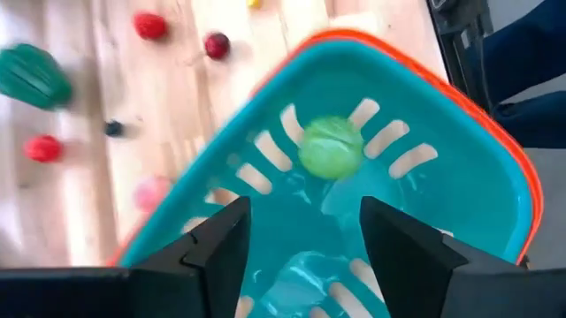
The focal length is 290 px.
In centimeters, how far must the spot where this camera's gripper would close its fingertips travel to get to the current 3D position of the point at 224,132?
7.0

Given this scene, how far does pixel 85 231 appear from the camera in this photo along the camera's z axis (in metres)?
0.251

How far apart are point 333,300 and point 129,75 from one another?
0.275 m

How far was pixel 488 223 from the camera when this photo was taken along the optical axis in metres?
0.174

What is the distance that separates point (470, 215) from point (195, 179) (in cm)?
18.0

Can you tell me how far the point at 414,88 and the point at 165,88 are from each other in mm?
212

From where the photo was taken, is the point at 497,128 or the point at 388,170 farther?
the point at 388,170

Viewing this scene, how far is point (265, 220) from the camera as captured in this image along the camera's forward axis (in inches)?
9.83

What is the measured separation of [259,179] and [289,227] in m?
0.049

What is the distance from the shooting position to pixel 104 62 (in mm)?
270

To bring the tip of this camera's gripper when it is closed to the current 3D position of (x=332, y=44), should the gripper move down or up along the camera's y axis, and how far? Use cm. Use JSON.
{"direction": "up", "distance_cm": 8.7}

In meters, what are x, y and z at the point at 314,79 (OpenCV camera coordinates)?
(0.019, -0.053, 0.183)

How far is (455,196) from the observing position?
0.675 ft

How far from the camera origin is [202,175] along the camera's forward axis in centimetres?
16.0

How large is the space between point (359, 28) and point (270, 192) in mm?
175

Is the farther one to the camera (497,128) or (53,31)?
(53,31)

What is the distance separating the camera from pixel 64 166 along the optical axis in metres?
0.259

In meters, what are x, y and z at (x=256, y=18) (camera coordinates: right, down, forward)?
(-0.028, -0.137, 0.273)

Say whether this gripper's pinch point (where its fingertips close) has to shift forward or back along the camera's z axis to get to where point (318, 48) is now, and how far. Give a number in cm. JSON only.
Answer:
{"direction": "forward", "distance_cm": 5.5}

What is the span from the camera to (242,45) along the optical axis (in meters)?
0.270

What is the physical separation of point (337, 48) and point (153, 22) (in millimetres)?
183

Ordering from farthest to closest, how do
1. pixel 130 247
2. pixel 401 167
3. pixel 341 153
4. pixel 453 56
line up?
pixel 453 56, pixel 401 167, pixel 341 153, pixel 130 247

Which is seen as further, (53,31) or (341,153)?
(53,31)

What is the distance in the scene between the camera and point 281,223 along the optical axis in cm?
25.0

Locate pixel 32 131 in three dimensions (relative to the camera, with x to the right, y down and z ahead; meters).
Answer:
(-0.234, -0.028, 0.263)

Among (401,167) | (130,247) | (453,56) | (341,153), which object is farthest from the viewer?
(453,56)

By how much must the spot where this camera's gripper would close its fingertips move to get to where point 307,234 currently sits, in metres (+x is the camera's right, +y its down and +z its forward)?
(0.009, 0.045, 0.141)
